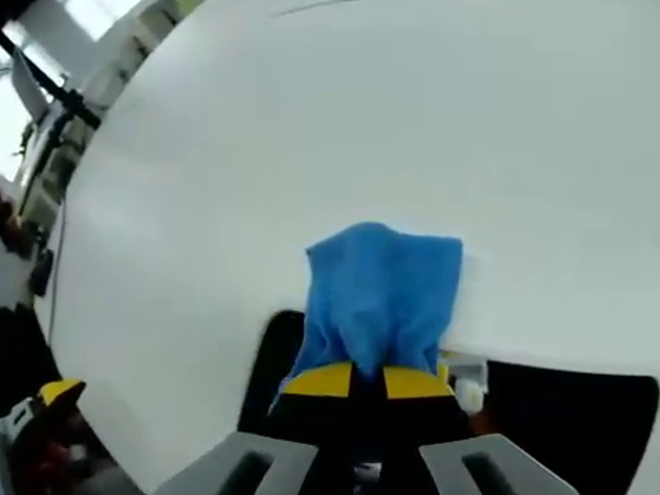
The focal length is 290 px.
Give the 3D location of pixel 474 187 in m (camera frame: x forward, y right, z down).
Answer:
(0.148, 0.081, -0.033)

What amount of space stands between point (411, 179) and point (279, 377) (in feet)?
0.45

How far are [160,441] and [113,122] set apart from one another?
1.854 ft

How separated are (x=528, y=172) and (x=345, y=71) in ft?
0.55

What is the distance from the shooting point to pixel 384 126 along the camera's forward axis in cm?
18.3

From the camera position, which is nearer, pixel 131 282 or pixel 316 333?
pixel 316 333

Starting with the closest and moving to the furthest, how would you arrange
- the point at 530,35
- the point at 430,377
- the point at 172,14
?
1. the point at 430,377
2. the point at 530,35
3. the point at 172,14

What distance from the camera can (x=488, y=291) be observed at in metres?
0.13

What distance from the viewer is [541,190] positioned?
132 mm

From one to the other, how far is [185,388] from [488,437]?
0.635ft

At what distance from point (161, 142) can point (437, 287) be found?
33.4 cm

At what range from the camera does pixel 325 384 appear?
9.1 centimetres

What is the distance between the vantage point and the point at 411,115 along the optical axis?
7.03 inches

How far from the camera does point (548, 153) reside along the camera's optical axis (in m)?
0.14

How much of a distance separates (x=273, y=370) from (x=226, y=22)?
0.55 metres

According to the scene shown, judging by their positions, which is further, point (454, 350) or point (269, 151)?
point (269, 151)

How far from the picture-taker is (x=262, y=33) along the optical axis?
0.31m

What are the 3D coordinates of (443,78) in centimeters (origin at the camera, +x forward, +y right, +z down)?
(18.0, 8.3, -12.6)

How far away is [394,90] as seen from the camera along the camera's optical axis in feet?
0.63

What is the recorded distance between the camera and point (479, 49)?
7.05 inches

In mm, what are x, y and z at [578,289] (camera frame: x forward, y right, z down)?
(110, 127, 24)

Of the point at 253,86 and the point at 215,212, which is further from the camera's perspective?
the point at 253,86

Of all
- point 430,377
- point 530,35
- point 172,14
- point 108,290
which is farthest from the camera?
point 172,14
